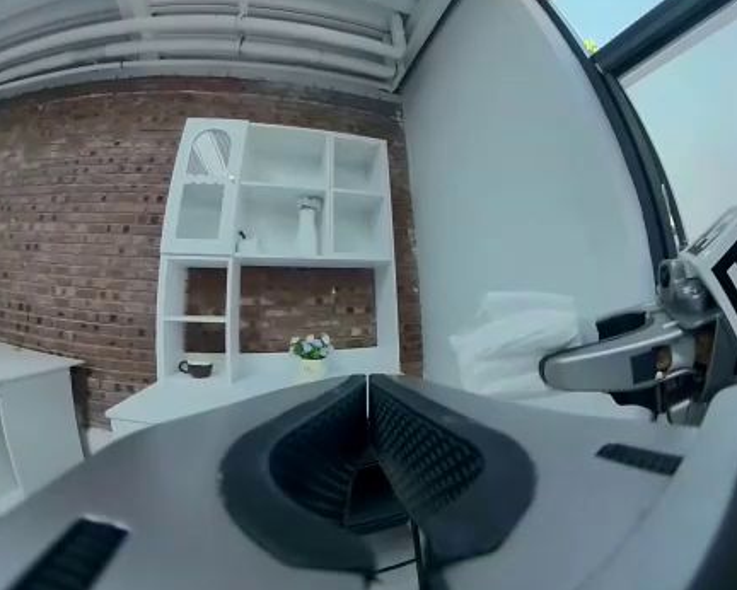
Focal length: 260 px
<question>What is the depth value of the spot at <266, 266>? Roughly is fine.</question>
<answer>50 inches</answer>
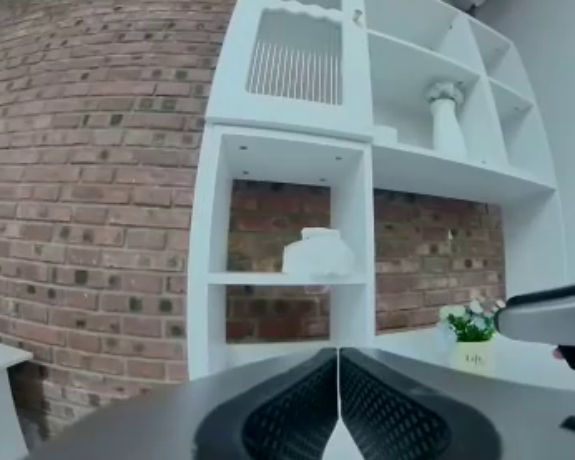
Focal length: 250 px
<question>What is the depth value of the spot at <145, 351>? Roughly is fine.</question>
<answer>24 inches</answer>
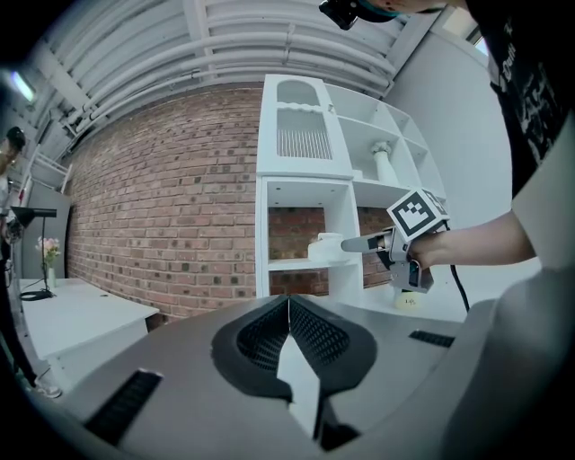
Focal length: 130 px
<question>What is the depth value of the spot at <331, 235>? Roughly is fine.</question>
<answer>14 inches</answer>
